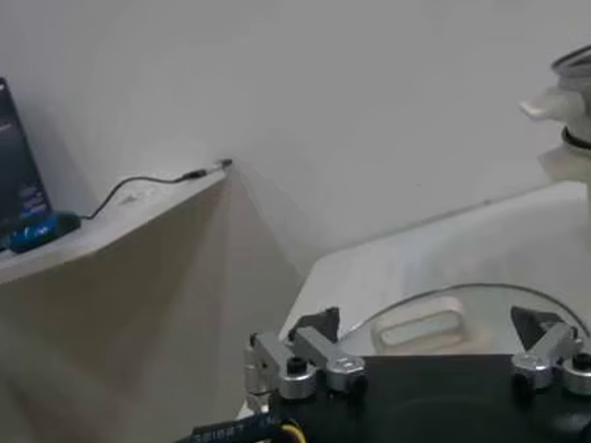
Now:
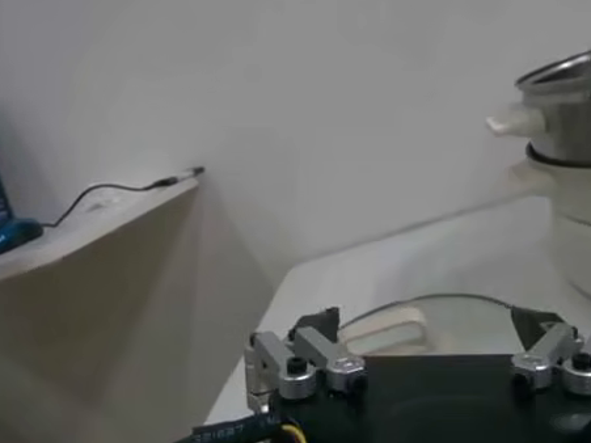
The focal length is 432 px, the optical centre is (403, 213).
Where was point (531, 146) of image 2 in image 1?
[567, 130]
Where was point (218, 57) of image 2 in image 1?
[244, 48]
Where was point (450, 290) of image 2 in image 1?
[482, 279]
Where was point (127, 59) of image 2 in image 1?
[156, 53]
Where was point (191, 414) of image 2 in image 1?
[222, 403]
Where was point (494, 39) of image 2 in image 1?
[523, 24]
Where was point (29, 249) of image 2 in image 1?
[67, 241]
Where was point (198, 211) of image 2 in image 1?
[227, 203]
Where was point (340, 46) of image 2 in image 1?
[365, 35]
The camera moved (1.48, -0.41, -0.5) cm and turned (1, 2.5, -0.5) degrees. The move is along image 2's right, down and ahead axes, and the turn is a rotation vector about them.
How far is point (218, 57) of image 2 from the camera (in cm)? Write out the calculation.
Same point in image 1: (244, 48)
Lens distortion: small
With the camera's turn undone = (244, 48) rotated by (-1, -2.5, 0.5) degrees = (225, 52)
Shift in x = 225 − 218 = 7 px, too small to triangulate
Depth by eye ≈ 69.5 cm
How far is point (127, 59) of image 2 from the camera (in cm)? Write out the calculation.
Same point in image 1: (156, 53)
Lens distortion: small
With the camera's turn undone = (156, 53) rotated by (-1, -2.5, 0.5) degrees = (133, 55)
Shift in x = 133 − 127 = 6 px, too small to triangulate
Depth by eye ≈ 69.9 cm
